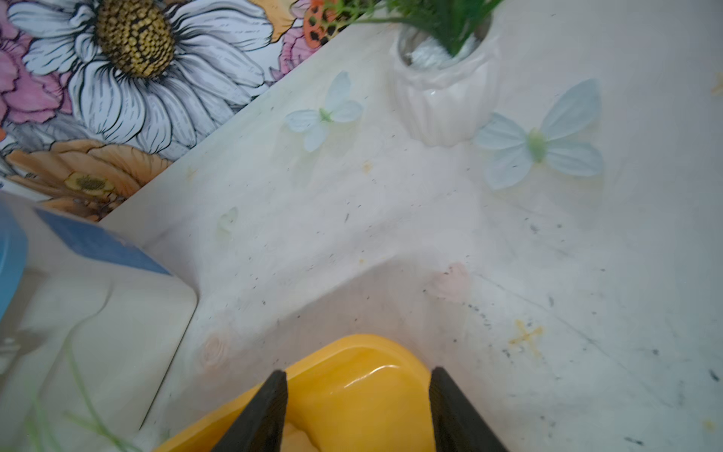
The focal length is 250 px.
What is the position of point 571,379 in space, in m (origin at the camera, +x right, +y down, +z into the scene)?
(0.152, 0.096, 0.178)

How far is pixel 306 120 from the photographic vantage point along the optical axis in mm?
359

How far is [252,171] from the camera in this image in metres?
0.37

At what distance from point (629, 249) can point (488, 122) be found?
0.15 m

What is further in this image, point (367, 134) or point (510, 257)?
point (367, 134)

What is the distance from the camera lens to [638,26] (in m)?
0.23

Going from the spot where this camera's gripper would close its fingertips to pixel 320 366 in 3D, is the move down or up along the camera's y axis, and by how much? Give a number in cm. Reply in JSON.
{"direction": "down", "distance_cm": 4.1}

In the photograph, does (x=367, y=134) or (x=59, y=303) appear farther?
(x=367, y=134)

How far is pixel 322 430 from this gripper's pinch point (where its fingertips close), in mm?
181

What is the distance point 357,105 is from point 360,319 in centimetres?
24.8

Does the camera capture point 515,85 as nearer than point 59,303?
No

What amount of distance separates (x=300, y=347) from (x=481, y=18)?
1.008 feet

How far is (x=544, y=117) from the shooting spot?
0.762 ft

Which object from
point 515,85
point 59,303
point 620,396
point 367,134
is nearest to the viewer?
point 620,396

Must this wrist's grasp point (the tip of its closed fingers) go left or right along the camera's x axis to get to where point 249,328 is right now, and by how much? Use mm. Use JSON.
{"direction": "left", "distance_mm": 125}

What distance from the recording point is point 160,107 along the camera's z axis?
16.01 inches

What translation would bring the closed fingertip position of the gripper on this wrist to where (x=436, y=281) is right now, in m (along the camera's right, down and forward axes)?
(0.073, -0.010, 0.133)

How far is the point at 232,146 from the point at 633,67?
475 millimetres

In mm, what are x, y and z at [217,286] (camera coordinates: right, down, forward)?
(-183, 64, 335)

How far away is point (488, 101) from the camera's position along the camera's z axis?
0.23 meters

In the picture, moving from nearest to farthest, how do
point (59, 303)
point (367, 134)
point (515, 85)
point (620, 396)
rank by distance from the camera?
point (620, 396) → point (59, 303) → point (515, 85) → point (367, 134)

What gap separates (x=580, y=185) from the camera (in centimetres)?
20.8

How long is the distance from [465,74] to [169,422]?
0.46 metres

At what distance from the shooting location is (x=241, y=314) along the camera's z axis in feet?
1.01

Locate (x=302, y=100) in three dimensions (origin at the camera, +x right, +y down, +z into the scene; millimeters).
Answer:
(-79, -185, 374)

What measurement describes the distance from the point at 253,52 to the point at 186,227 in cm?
27.0

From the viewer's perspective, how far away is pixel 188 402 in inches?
11.91
